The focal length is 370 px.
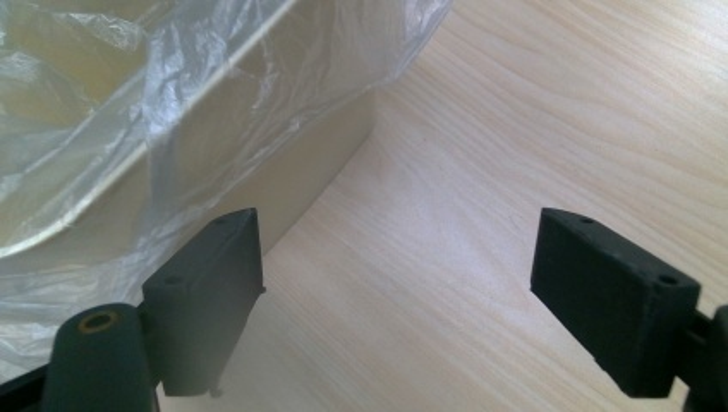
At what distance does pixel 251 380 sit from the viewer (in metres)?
0.205

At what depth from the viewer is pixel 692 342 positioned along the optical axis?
64mm

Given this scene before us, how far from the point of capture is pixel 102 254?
0.294 ft

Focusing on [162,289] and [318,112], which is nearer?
[162,289]

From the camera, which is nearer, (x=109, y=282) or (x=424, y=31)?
(x=109, y=282)

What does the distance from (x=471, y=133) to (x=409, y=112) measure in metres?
0.041

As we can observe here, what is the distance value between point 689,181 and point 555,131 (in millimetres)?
80

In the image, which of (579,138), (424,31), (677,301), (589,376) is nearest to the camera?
(677,301)

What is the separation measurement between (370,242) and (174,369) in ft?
0.515

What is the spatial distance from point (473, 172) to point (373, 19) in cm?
13.1

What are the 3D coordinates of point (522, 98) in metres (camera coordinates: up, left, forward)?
(0.068, -0.101, 0.237)

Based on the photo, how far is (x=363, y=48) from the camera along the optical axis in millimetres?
117

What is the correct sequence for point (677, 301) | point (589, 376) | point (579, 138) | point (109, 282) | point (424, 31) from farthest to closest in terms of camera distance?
point (579, 138)
point (589, 376)
point (424, 31)
point (109, 282)
point (677, 301)

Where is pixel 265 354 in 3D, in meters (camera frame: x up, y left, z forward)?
(-0.083, 0.055, 0.208)

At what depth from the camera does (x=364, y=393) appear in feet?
0.659

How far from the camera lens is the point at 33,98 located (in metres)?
0.131

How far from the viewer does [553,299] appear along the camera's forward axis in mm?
92

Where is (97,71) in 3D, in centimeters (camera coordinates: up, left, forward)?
(5.7, 11.2, 15.6)

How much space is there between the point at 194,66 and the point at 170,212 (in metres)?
0.035

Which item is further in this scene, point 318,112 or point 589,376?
point 589,376

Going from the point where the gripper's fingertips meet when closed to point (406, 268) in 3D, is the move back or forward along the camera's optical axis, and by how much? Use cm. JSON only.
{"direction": "forward", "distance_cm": 10.2}

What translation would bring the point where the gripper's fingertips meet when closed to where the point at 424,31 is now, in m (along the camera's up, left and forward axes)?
(0.077, -0.016, 0.038)

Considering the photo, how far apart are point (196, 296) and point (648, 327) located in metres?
0.081

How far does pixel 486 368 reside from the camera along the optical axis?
0.657 ft

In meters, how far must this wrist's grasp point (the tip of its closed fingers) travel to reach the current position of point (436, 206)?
0.116

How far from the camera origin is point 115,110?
0.083m

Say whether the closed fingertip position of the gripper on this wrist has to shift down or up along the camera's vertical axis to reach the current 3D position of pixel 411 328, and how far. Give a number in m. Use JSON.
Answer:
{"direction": "down", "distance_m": 0.062}
